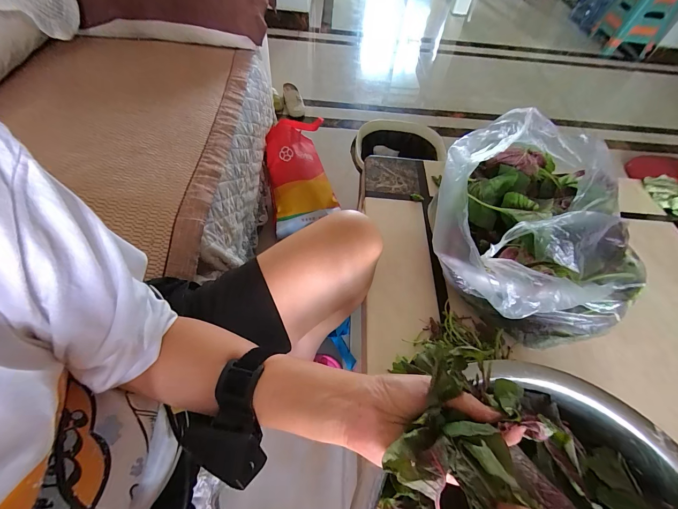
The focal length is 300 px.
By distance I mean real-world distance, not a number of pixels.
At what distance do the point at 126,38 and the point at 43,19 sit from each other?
21.1 centimetres

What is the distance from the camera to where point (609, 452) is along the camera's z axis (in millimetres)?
345

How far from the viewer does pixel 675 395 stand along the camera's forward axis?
45.7 centimetres

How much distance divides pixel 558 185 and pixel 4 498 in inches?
27.16

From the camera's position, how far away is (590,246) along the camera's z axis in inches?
16.80

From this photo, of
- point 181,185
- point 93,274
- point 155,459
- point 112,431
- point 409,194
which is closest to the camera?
point 93,274

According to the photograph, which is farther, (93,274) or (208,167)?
(208,167)

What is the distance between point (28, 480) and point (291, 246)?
0.327 metres

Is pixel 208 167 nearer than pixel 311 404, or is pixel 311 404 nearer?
pixel 311 404

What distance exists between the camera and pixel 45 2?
0.732 metres

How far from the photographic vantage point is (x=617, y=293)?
0.394 m

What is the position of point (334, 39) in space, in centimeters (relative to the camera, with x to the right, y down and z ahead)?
(-3.2, -152.3, 210.5)

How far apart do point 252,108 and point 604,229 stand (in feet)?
2.772

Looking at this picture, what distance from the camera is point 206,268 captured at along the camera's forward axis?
0.602 metres

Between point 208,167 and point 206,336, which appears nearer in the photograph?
point 206,336

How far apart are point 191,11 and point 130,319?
1020mm

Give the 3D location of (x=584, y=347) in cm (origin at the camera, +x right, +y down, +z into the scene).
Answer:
(40.4, 15.3, 48.9)

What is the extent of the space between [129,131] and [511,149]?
0.778 m

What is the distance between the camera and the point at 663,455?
31.4 cm

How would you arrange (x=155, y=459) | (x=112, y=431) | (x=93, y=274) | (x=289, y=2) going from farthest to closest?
(x=289, y=2) > (x=155, y=459) > (x=112, y=431) > (x=93, y=274)

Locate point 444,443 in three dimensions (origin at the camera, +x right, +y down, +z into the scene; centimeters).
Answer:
(7.4, 13.2, 20.8)

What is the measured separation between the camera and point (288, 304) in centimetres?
42.9

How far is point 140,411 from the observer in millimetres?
286
